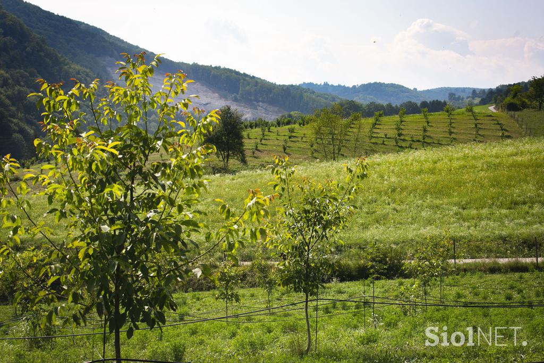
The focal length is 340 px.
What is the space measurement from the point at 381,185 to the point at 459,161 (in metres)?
12.0

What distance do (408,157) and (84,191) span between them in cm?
4806

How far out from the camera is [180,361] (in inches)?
414

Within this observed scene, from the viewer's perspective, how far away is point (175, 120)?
547 cm

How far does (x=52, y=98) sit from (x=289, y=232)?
674 cm

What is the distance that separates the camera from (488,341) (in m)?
9.92

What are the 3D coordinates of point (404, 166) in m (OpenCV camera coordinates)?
(17.07, -1.95, 43.59)

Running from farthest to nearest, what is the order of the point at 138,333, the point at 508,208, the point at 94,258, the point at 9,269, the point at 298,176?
the point at 298,176, the point at 508,208, the point at 138,333, the point at 9,269, the point at 94,258

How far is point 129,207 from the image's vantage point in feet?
15.1

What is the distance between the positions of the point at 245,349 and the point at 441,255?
11.6m

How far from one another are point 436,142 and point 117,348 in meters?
86.2

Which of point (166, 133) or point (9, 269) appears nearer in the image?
point (166, 133)

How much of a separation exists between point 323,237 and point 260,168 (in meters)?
52.6

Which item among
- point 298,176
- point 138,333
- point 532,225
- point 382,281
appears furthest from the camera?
point 298,176

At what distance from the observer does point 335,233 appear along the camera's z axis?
998 centimetres

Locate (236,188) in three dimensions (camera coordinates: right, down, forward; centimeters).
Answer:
(-443, 89, 4184)

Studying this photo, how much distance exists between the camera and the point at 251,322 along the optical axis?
1384cm

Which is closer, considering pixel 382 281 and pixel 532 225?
pixel 382 281

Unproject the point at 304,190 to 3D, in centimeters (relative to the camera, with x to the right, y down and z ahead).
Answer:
(91, 25, 961)

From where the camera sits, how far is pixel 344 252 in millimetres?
22828

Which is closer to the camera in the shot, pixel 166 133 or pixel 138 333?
pixel 166 133

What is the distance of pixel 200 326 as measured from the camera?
13.6m

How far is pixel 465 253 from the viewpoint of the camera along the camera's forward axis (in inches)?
838
